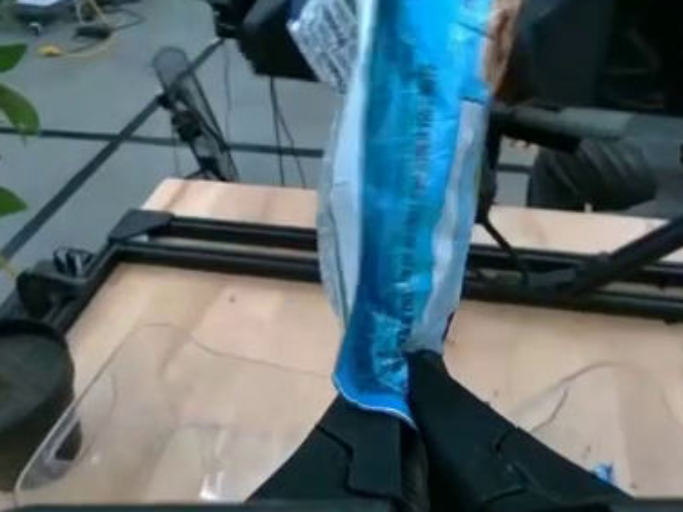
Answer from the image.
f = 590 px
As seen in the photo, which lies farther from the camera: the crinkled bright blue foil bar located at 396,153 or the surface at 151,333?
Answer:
The surface at 151,333 is more distant.
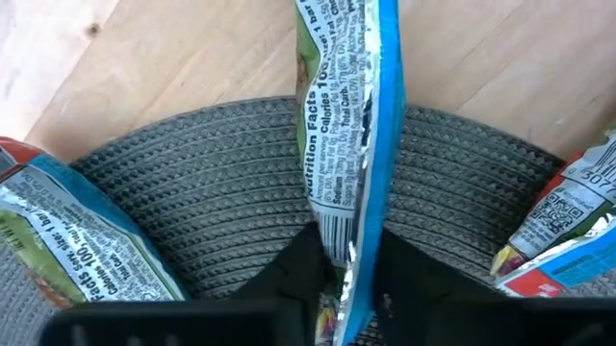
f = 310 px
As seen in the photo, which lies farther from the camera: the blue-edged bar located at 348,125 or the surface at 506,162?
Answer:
The surface at 506,162 is more distant.
